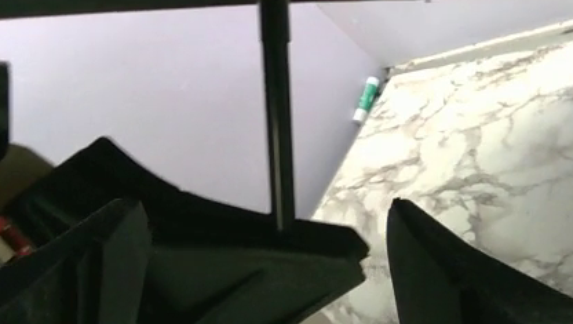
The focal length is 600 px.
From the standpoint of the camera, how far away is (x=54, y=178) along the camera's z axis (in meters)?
0.220

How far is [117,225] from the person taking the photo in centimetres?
12.4

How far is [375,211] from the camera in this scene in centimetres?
77.2

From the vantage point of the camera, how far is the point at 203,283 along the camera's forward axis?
0.221 metres

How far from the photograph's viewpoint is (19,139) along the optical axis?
74.7cm

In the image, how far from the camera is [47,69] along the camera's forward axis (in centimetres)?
76.3

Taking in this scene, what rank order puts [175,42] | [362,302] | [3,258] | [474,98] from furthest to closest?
1. [175,42]
2. [474,98]
3. [362,302]
4. [3,258]

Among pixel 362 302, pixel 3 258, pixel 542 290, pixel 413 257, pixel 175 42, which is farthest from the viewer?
pixel 175 42

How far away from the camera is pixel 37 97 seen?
75.6cm

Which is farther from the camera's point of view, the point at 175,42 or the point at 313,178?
the point at 313,178

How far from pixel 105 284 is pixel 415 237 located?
2.37 inches

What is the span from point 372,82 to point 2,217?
84.1cm

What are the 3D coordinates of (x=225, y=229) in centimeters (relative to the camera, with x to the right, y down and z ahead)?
(-2.3, 2.5, 22.5)

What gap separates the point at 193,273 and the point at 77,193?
52 millimetres

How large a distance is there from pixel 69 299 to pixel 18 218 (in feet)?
0.402

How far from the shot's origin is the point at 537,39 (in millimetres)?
730

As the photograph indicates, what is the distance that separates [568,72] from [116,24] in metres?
0.571

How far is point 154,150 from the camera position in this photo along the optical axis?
83.2cm

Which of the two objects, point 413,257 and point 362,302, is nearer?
point 413,257

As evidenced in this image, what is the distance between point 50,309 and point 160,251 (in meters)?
0.126

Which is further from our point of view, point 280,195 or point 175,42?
point 175,42

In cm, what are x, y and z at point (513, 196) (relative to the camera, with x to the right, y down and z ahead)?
(23.0, 3.5, 60.8)

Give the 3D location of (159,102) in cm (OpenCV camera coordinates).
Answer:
(-17.9, -8.4, 83.5)
